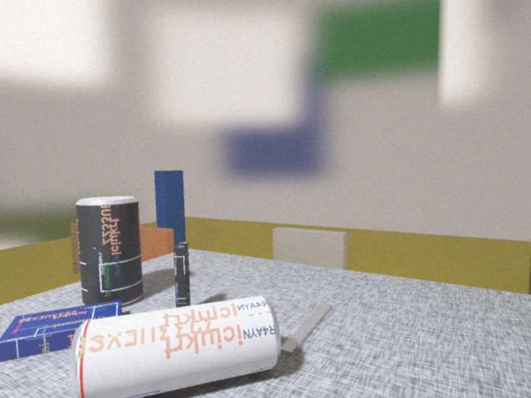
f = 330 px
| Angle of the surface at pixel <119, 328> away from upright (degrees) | 68 |
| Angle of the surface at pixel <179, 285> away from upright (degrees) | 0 |
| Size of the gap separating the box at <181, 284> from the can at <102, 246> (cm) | 6.3 |
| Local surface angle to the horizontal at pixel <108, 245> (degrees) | 90 |
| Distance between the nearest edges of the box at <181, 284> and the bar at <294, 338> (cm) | 10.9 |
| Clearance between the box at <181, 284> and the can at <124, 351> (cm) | 7.1 |
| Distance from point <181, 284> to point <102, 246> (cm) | 10.2 |
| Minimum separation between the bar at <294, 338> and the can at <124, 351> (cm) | 1.2 |
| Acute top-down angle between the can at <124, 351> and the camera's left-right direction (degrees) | 18 |
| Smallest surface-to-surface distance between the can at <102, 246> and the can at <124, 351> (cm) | 12.7 |
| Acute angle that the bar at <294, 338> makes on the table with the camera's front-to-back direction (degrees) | 29 |
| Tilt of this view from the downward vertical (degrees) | 85 |
